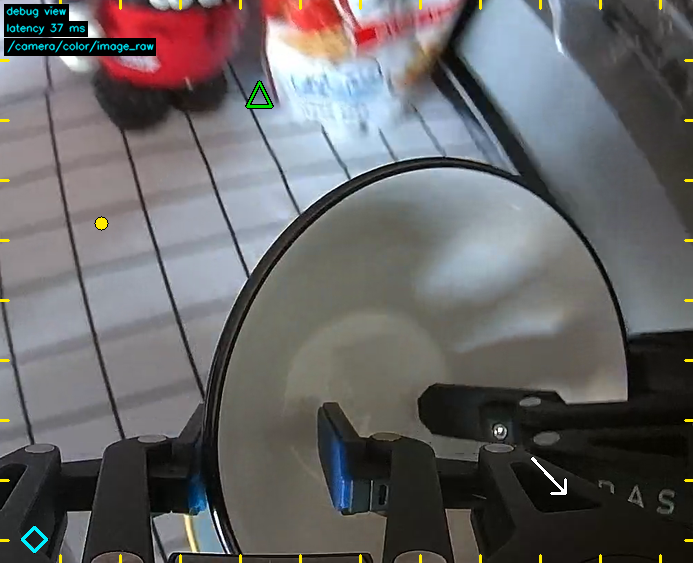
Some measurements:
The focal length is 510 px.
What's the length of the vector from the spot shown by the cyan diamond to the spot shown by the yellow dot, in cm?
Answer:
25.4
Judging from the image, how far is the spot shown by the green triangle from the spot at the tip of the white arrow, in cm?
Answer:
35.7
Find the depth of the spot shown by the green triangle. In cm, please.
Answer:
37.0
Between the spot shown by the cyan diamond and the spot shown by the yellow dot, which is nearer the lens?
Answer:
spot shown by the cyan diamond
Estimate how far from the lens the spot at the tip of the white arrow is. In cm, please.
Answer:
7.9
